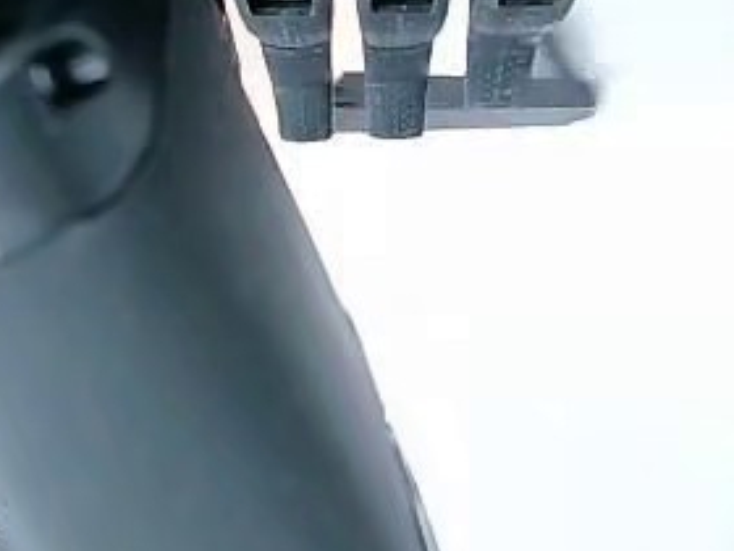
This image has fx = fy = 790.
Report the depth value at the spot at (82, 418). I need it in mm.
63 millimetres

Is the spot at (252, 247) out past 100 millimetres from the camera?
No

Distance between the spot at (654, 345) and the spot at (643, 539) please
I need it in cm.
15.6 centimetres

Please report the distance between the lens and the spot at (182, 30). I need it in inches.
2.4 inches

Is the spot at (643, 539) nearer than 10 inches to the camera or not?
No

